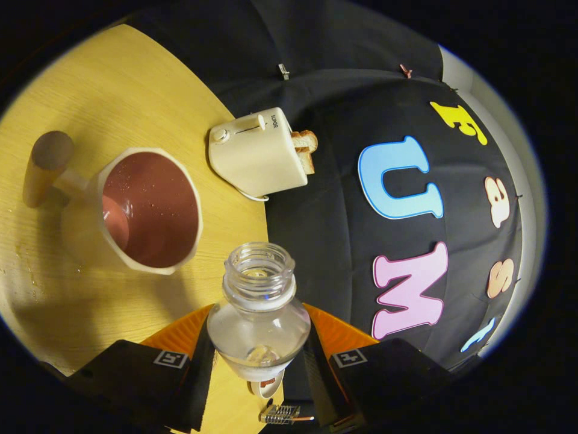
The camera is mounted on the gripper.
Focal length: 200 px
Is the cream toaster at [257, 154] less than 200 millimetres out from the lens?
no
distance from camera to the spot at pixel [156, 325]? Answer in millimetres.
153 millimetres
camera to the spot at pixel [422, 179] distance pls
Answer in millimetres.
582 millimetres
